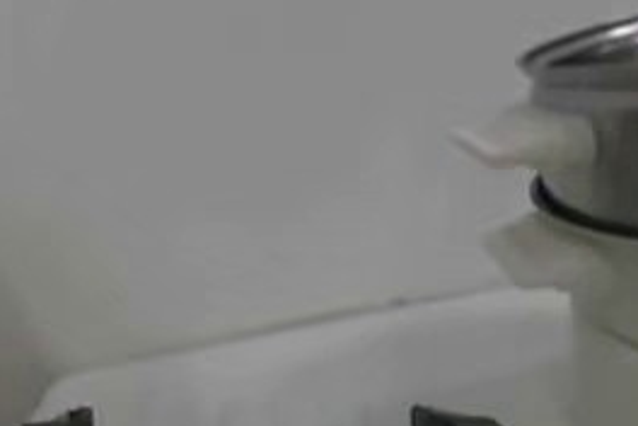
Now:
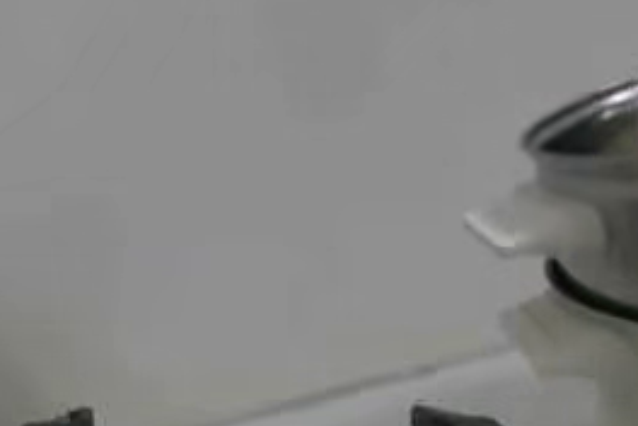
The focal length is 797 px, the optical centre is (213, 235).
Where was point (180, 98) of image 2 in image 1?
[177, 12]
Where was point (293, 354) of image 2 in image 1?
[272, 279]
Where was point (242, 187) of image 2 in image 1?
[234, 108]
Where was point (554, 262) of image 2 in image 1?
[540, 184]
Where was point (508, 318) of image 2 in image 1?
[491, 238]
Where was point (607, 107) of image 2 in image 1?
[608, 41]
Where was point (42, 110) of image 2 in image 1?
[36, 15]
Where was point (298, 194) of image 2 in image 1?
[289, 119]
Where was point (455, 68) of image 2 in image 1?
[456, 1]
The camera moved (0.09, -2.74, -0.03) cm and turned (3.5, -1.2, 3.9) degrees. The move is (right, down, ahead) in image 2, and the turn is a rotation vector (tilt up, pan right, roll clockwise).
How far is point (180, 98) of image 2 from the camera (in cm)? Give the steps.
In image 1: (177, 12)
Lens distortion: small
With the camera's turn undone = (177, 12) rotated by (-3.5, 1.2, -3.9) degrees = (181, 66)
Disparity in y = 66 - 98 = -32 px
Pixels from centre = 66 - 235 = -169 px
Depth = (focal length * move down - pixels from centre * move ahead) / disparity = (797 * (-2.74) - (-169) * (-0.03)) / (-32) = (-2183.78 - 5.07) / (-32) = -2188.85 / (-32) = 68.4 cm
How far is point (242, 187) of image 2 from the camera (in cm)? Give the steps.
In image 1: (234, 108)
Lens distortion: small
With the camera's turn undone = (234, 108) rotated by (-3.5, 1.2, -3.9) degrees = (243, 156)
Disparity in y = 156 - 187 = -31 px
Pixels from centre = 156 - 235 = -79 px
Depth = (focal length * move down - pixels from centre * move ahead) / disparity = (797 * (-2.74) - (-79) * (-0.03)) / (-31) = (-2183.78 - 2.37) / (-31) = -2186.15 / (-31) = 70.5 cm
